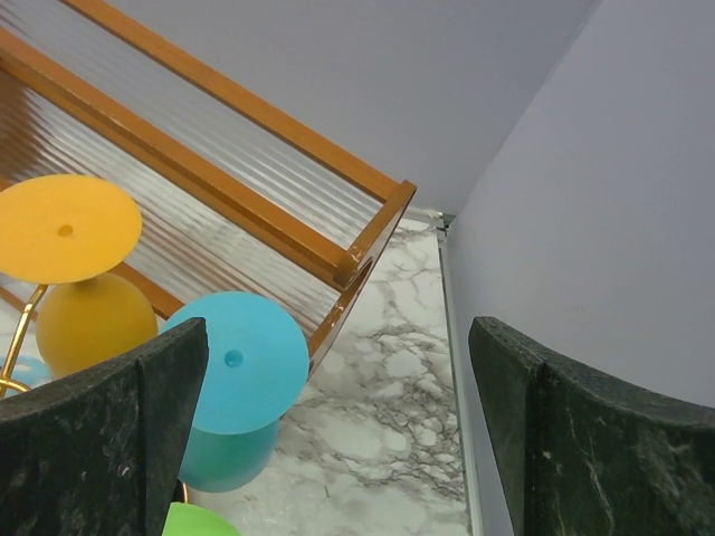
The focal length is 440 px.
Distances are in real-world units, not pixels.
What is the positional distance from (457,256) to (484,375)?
658 mm

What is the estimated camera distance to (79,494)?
0.255ft

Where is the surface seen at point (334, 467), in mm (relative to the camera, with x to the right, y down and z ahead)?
(-28, 223, 494)

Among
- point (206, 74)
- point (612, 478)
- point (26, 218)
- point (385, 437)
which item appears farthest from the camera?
point (385, 437)

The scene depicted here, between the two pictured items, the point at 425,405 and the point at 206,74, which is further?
the point at 425,405

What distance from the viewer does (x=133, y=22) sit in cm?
36.9

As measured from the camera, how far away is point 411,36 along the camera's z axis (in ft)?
1.814

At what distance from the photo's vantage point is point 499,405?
12.0 centimetres

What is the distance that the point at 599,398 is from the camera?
0.077m

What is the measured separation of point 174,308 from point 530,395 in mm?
342

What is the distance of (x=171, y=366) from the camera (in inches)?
4.61

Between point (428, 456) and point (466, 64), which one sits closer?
point (428, 456)

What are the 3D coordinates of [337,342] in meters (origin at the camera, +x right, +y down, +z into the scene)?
(-0.029, 0.096, 0.586)

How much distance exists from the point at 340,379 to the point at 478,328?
1.442ft

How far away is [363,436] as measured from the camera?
52.4 centimetres

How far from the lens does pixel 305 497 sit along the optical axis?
468 mm

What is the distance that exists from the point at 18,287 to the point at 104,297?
12.81 inches

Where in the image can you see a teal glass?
(230, 390)
